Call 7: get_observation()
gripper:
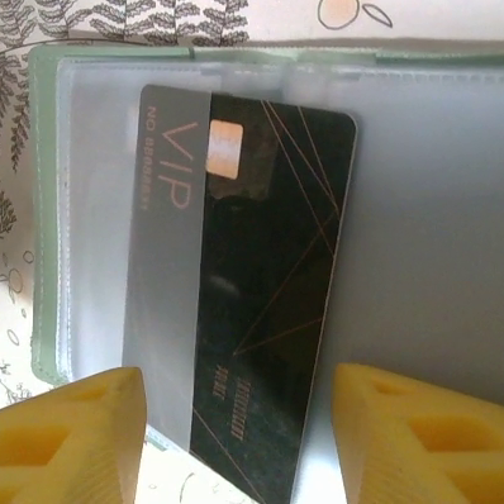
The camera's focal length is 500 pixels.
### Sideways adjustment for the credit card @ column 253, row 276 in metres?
Right: 0.004 metres.

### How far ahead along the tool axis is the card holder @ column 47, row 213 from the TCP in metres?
Roughly 0.071 metres.

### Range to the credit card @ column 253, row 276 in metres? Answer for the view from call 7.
Roughly 0.108 metres.

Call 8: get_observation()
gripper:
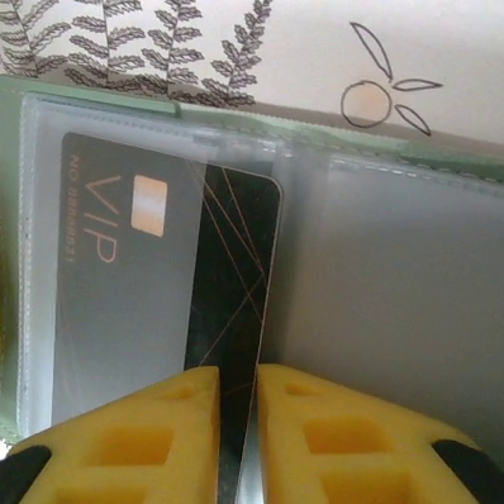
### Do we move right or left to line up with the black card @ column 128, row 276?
Left.

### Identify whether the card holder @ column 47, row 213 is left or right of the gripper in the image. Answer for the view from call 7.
Left.

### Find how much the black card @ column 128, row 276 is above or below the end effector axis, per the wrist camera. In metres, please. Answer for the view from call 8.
Up: 0.009 metres.

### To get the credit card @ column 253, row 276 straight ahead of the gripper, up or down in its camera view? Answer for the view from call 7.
Up.

